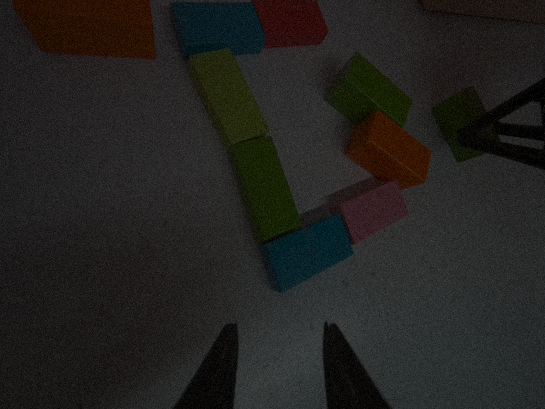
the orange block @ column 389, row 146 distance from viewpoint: 7.3 in.
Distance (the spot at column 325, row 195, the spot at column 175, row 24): 5.9 in.
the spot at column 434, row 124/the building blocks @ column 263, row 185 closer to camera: The building blocks @ column 263, row 185.
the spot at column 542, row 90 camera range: 7.1 in.
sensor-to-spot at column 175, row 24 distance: 6.4 in.
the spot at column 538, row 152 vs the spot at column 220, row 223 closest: The spot at column 220, row 223.
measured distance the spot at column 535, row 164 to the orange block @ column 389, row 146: 4.8 in.
